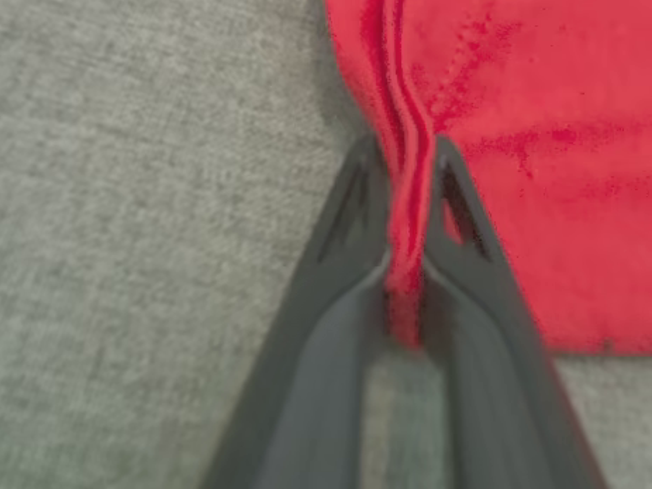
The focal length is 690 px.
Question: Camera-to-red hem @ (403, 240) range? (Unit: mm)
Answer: The depth of the red hem @ (403, 240) is 86 mm.

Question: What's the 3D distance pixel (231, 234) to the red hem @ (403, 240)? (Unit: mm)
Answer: Going straight from pixel (231, 234) to the red hem @ (403, 240) covers 25 mm.

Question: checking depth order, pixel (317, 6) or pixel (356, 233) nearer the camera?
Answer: In the depth comparison of pixel (317, 6) and pixel (356, 233), the closer one is pixel (356, 233).

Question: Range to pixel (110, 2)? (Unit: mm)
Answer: Along the camera's viewing axis, pixel (110, 2) is 106 mm out.

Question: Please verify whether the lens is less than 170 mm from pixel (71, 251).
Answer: yes

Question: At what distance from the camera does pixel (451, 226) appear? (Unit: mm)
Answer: Pixel (451, 226) is at a depth of 91 mm.

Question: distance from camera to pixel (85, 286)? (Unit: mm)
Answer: From the viewpoint of this photo, pixel (85, 286) is 90 mm away.

